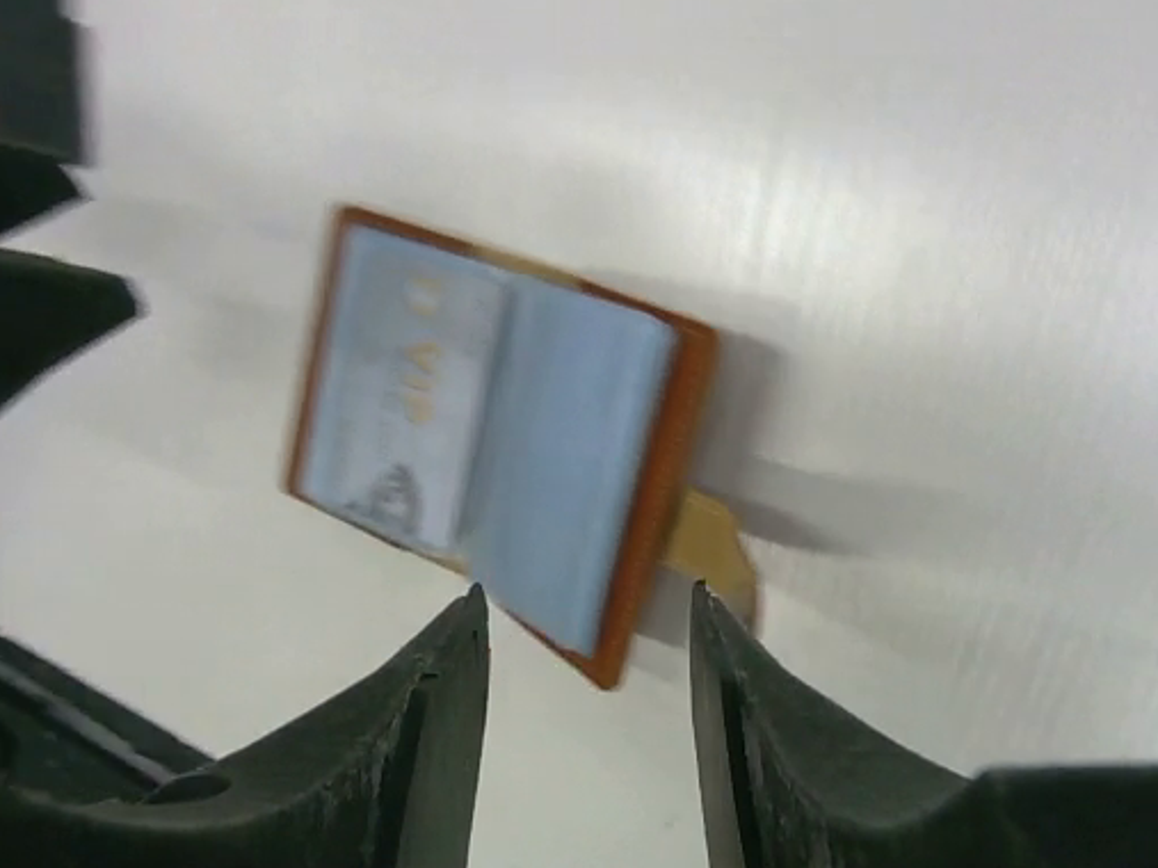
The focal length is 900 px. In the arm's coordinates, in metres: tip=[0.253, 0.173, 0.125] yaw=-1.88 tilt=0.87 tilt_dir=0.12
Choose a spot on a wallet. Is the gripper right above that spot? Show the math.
Wallet: at (499, 407)
Where the gripper would land: (782, 528)
Gap right in the picture ≈ -0.085 m
Gap up in the picture ≈ 0.035 m
Picture right, in the arm's axes = (cos(yaw), sin(yaw)) = (cos(-1.88), sin(-1.88)) = (-0.304, -0.953)
Picture up, in the arm's axes = (-sin(yaw), cos(yaw)) = (0.953, -0.304)
Move = gap right × picture right + gap up × picture up = -0.085 × (-0.304, -0.953) + 0.035 × (0.953, -0.304) = (0.059, 0.070) m
New position = tip + move = (0.253, 0.173) + (0.059, 0.070) = (0.312, 0.243) m
Length of the move = √(0.059² + 0.070²) = 0.092 m
Lined up (within 0.02 m)? 0.092 ≥ 0.02, so no
